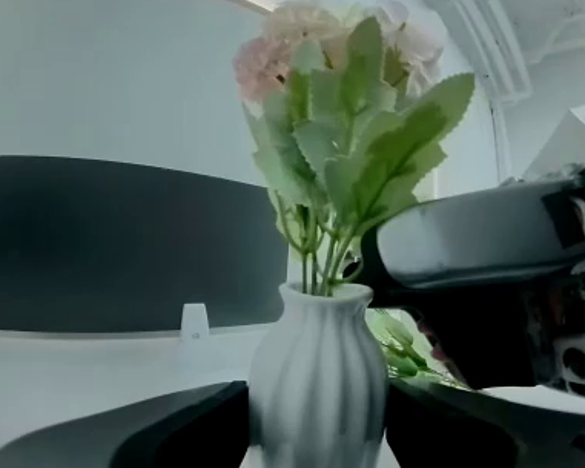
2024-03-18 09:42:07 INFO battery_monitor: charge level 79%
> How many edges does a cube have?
Twelve edges
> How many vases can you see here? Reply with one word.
One
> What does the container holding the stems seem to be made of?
Glazed ceramic
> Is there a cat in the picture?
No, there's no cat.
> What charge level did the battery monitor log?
The battery monitor logged a charge level of 79%.
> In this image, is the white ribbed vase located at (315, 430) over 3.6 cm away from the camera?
Yes.
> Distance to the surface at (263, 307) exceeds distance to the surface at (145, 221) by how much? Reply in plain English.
8.2 cm farther.
